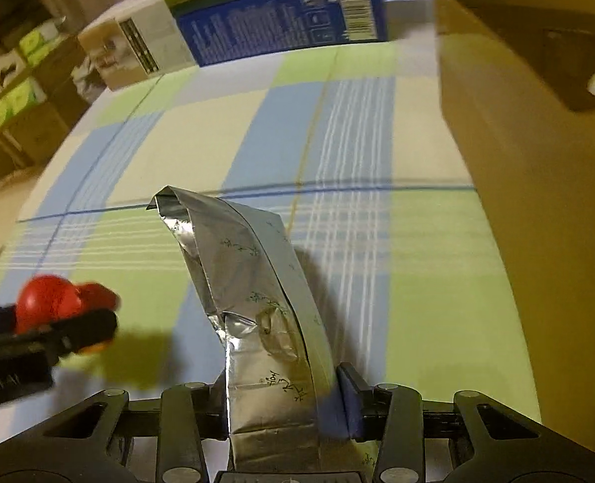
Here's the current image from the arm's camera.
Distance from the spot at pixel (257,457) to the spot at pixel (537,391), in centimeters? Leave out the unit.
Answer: 15.9
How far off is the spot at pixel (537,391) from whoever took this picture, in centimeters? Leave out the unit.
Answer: 15.8
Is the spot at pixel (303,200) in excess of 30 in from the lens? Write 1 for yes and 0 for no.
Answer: 0
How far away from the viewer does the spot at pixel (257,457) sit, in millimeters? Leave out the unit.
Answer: 86
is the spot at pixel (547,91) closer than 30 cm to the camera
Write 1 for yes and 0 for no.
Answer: 1
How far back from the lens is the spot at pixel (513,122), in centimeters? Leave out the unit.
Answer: 15.1
